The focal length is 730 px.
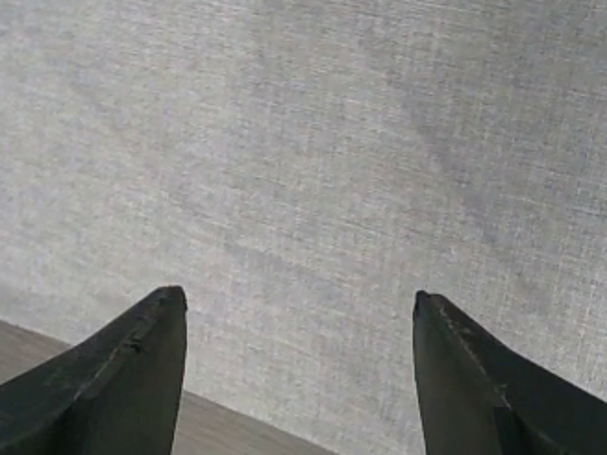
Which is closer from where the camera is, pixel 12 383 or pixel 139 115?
pixel 12 383

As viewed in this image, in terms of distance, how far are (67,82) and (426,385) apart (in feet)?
0.725

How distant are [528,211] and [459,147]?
0.030m

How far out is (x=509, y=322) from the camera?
0.789ft

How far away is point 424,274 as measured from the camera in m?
0.249

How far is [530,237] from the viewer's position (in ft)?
0.753

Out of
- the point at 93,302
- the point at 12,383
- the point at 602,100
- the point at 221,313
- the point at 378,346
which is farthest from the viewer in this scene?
the point at 93,302

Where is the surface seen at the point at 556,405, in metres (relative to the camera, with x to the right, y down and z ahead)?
(0.030, 0.021, 0.085)

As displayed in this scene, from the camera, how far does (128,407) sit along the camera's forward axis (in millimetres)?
101

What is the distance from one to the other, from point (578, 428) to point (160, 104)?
0.749 feet

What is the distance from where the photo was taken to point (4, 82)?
31.0 centimetres

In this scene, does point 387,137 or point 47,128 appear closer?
point 387,137

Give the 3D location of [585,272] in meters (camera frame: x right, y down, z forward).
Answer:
(0.088, 0.014, 0.225)

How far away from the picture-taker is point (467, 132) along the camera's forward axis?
0.229 meters

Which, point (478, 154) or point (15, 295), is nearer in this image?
point (478, 154)

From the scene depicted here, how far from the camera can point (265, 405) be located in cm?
29.5

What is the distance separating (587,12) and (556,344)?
0.105 m

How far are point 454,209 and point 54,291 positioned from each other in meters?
0.191

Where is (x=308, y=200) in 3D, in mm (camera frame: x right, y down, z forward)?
(2, -10, 261)

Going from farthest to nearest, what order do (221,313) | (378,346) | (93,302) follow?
1. (93,302)
2. (221,313)
3. (378,346)

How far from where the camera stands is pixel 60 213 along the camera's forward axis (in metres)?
0.317

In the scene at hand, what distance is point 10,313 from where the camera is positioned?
0.350m
